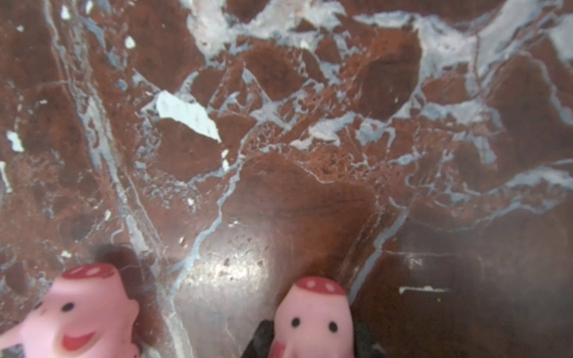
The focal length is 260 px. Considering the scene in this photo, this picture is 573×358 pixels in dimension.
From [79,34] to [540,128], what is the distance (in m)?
0.167

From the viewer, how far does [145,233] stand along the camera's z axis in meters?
0.109

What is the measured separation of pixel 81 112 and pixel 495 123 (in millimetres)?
151

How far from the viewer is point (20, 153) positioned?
4.58 inches

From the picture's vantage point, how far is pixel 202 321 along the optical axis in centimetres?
10.8

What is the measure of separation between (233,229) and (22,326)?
0.234ft

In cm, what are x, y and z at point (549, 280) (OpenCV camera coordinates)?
(9.1, 3.3, 8.3)

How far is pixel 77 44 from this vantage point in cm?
10.7

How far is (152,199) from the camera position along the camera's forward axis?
0.107m

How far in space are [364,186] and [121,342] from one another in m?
0.105

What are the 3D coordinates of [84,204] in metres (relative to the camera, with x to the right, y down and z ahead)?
(-0.081, 0.010, 0.113)

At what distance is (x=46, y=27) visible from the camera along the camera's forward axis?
0.357 feet

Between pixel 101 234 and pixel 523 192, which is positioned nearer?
pixel 523 192

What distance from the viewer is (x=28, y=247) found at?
0.395 feet

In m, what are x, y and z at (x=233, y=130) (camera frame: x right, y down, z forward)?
(-0.019, -0.017, 0.099)

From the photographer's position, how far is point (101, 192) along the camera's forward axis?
11.1cm

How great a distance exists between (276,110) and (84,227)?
91mm

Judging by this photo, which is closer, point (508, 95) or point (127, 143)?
point (508, 95)

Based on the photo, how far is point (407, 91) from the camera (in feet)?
0.282

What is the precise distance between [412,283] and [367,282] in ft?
0.053

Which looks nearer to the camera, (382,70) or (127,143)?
(382,70)
